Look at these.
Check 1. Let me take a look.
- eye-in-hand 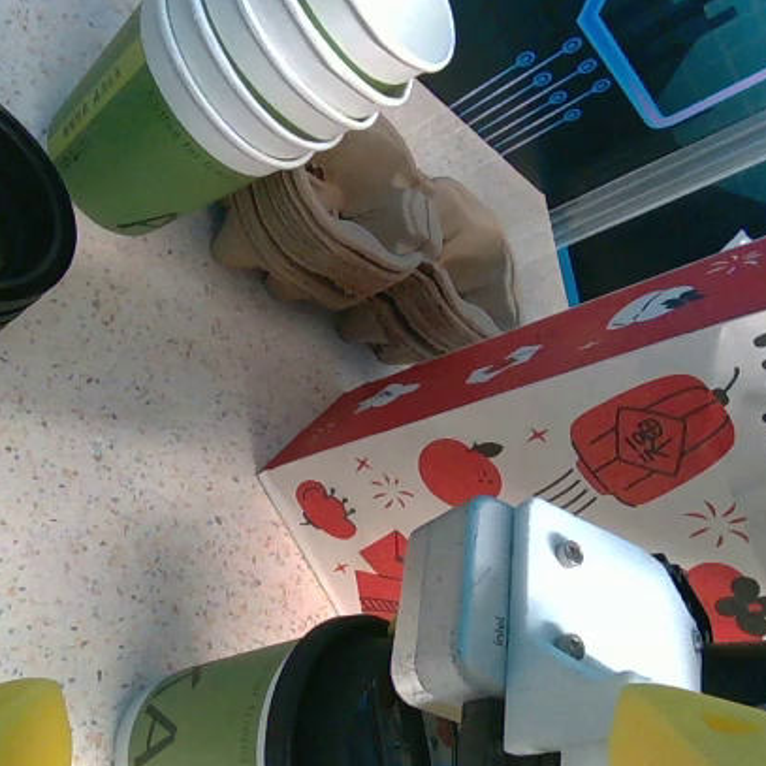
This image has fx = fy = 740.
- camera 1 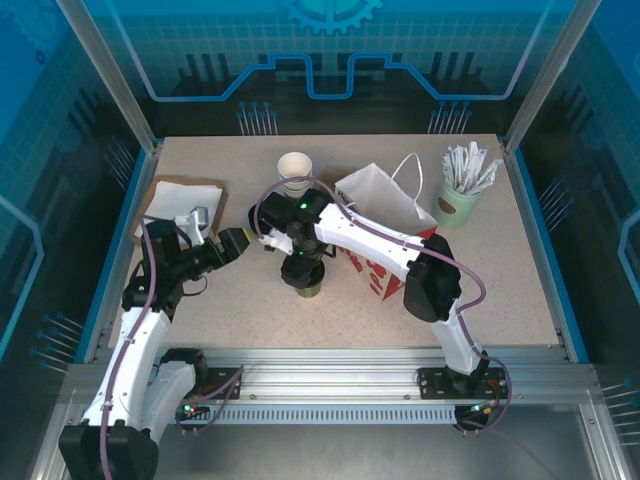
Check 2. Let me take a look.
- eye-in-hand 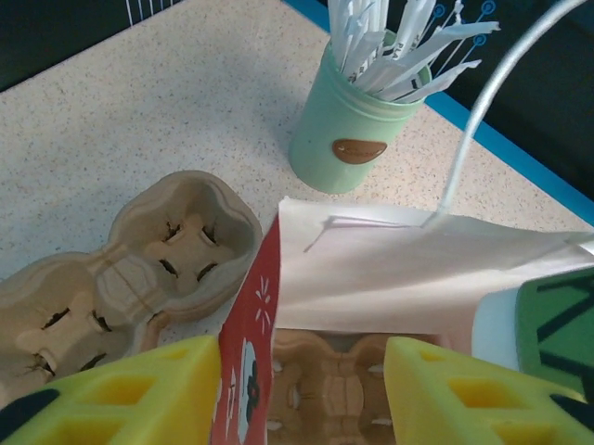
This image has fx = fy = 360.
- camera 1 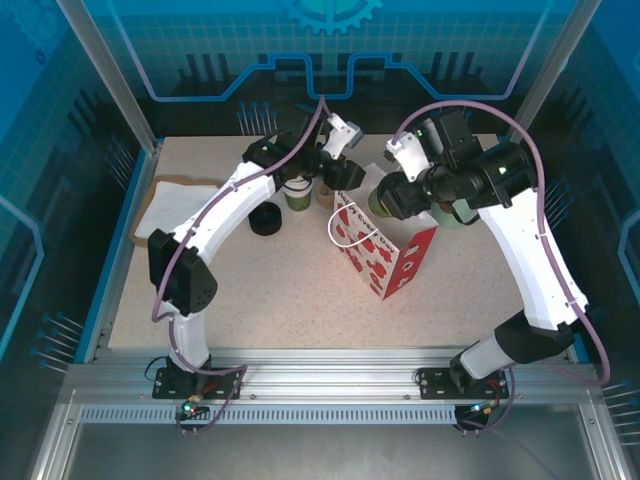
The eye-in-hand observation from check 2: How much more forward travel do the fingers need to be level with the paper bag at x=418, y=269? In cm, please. About 8.0 centimetres
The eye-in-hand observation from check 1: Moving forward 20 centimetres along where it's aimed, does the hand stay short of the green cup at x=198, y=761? No
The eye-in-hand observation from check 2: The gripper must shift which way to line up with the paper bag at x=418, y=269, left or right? Right
